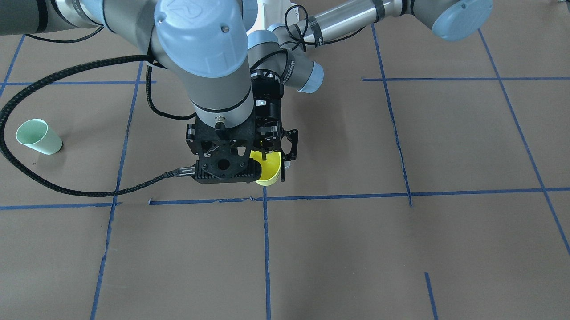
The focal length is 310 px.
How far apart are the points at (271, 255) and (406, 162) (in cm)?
47.3
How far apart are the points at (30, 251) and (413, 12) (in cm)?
112.6
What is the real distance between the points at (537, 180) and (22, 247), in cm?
138.7
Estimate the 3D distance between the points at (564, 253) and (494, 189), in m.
0.224
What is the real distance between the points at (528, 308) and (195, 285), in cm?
81.4
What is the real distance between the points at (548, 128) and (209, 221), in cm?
107.5
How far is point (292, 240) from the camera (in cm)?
78.9
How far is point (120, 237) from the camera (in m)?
0.780
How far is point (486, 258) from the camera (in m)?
0.793
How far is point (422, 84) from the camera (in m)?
1.020
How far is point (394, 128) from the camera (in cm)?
94.9
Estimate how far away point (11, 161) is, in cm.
84.7
